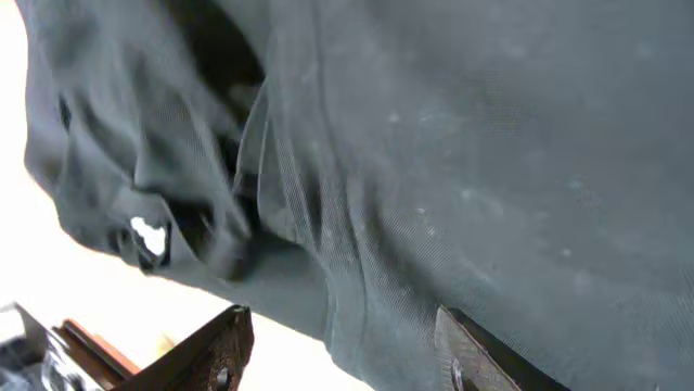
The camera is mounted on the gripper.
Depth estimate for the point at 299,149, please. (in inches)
6.4 in
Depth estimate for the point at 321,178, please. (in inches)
6.4 in
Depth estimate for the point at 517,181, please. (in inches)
5.2 in
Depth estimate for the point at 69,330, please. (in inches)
16.0 in
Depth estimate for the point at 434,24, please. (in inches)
5.2 in
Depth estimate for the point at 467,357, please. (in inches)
2.9 in
